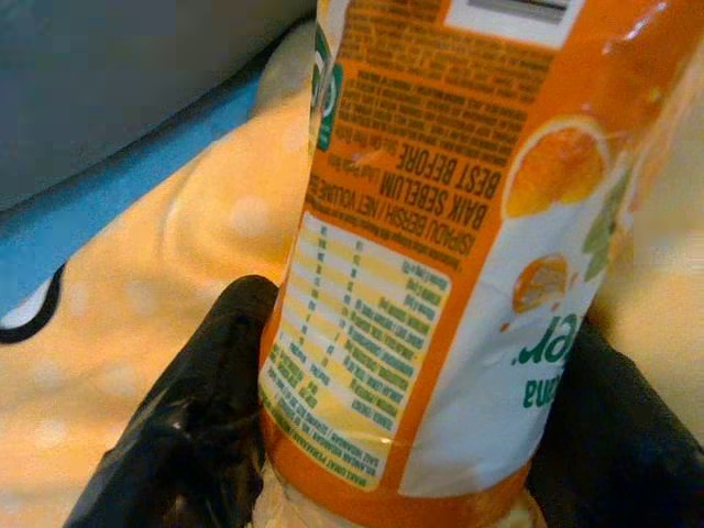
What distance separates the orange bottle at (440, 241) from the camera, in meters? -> 0.056 meters
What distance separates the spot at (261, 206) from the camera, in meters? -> 0.117 meters
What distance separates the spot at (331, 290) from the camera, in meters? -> 0.060 meters
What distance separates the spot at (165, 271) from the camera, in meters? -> 0.119 meters
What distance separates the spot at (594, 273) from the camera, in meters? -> 0.058 meters
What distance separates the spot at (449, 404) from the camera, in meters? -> 0.057 meters
